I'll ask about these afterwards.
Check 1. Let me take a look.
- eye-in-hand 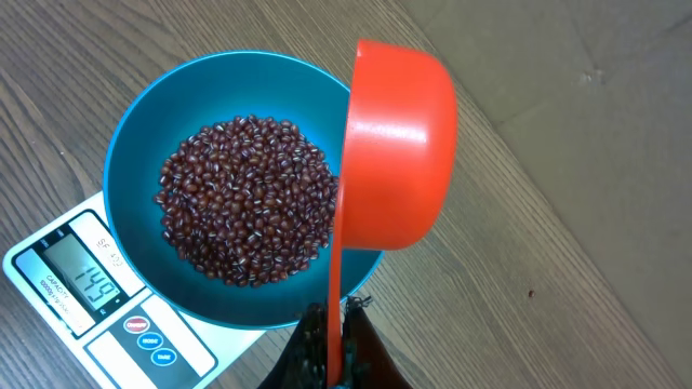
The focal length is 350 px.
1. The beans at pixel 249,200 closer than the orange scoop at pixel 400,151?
No
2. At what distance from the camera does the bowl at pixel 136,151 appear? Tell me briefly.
Close to 201 millimeters.
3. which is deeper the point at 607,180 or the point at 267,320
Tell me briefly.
Probably the point at 607,180.
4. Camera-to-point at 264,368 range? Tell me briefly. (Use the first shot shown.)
Its depth is about 270 millimeters.
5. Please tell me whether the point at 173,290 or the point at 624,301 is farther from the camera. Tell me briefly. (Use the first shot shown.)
That would be the point at 624,301.
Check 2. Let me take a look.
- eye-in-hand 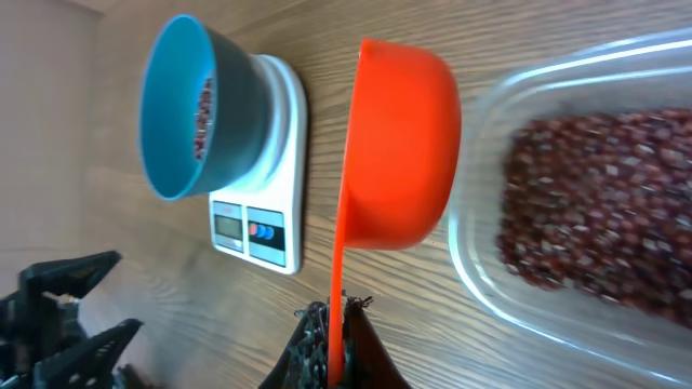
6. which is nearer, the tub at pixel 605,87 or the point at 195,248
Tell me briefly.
The tub at pixel 605,87 sits closer.
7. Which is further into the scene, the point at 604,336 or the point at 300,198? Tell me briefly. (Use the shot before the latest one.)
That's the point at 604,336.
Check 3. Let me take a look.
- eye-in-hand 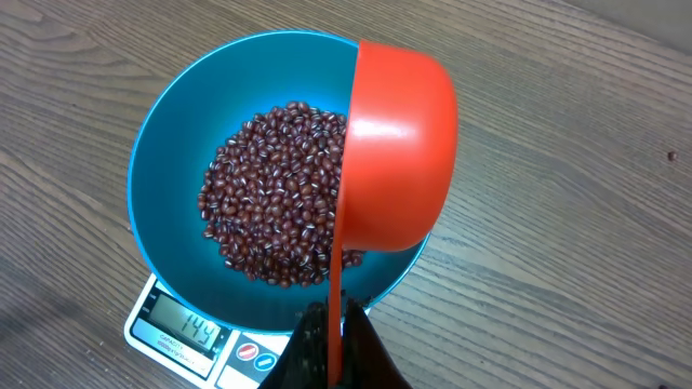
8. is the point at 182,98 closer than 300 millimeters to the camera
Yes
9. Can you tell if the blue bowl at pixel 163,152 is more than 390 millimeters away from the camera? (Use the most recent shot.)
No
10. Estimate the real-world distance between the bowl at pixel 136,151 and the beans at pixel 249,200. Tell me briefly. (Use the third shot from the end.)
~73 millimeters
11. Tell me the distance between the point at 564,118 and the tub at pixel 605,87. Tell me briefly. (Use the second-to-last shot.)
The distance is about 37 millimeters.
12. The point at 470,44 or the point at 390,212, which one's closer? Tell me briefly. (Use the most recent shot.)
Looks like the point at 390,212.
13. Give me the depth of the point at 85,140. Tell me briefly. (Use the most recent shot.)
I'd say 301 millimeters.
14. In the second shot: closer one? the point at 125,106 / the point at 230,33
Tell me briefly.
The point at 230,33, I think.
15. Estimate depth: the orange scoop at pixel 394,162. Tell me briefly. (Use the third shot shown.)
About 96 millimeters.
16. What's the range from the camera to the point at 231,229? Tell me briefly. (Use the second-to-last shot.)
Approximately 402 millimeters.
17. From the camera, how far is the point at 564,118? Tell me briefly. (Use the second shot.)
It's 178 millimeters away.
